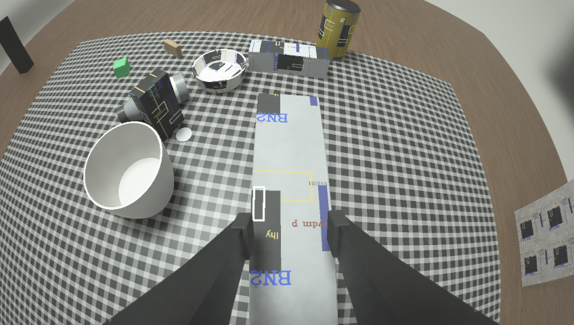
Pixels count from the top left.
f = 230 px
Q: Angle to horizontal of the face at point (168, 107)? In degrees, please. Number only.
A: 90
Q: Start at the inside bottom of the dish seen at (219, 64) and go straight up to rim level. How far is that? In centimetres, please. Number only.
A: 2.4
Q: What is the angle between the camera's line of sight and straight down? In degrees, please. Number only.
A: 29
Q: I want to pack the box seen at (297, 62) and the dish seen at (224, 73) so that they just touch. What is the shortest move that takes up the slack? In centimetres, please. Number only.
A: 0.6
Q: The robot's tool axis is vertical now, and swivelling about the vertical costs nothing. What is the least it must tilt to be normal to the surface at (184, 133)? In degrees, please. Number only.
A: 0
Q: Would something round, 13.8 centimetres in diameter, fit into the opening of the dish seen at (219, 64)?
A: no
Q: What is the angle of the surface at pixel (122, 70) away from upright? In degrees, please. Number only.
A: 1
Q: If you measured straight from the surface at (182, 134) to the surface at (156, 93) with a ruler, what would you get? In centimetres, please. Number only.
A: 8.1
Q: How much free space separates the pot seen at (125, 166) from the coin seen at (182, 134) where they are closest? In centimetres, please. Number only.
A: 3.6
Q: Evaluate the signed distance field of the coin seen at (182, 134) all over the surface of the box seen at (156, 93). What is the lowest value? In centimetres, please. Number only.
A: 0.7
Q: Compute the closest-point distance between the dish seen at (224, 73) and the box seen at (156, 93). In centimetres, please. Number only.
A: 5.8
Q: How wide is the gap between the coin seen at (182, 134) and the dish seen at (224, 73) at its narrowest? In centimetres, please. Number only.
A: 7.6
